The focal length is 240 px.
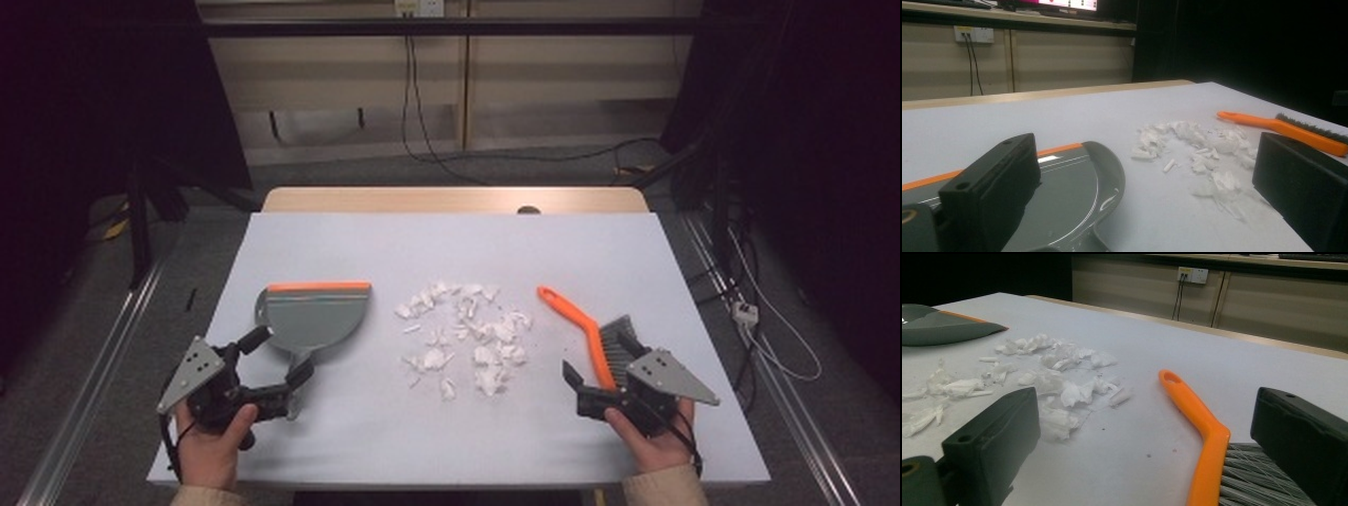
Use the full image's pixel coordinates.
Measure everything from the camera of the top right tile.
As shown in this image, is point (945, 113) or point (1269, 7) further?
point (1269, 7)

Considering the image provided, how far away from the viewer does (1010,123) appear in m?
0.340

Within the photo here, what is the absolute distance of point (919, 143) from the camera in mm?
271

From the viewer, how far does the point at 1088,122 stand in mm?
379

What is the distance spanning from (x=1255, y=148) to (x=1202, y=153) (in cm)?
10.3

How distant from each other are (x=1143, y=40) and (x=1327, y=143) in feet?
4.393

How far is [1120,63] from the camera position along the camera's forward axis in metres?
1.852

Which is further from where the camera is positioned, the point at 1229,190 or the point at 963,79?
the point at 963,79

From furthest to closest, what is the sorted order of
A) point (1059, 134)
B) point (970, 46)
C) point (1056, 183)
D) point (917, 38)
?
point (970, 46) → point (917, 38) → point (1059, 134) → point (1056, 183)

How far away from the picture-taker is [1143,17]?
4.938 feet

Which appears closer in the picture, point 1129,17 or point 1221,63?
point 1221,63

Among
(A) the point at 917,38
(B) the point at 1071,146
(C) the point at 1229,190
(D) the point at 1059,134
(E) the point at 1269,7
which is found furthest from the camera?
(A) the point at 917,38

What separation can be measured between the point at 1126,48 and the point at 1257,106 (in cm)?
139.5

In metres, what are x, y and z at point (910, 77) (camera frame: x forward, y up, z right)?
(1.090, 0.225, -0.996)

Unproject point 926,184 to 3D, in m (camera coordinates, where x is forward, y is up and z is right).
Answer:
(0.206, -0.051, -0.174)

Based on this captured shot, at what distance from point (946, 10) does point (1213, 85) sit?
1.131m

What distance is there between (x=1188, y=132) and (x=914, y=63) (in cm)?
131.0

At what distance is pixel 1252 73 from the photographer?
1.020 metres

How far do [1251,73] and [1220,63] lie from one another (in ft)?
0.618

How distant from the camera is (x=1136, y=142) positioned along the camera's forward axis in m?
0.342

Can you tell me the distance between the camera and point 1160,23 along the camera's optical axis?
150.8 cm

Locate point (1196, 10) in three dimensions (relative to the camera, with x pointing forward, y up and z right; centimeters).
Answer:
(131.8, 63.6, 39.3)

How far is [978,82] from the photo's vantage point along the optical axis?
50.38 inches
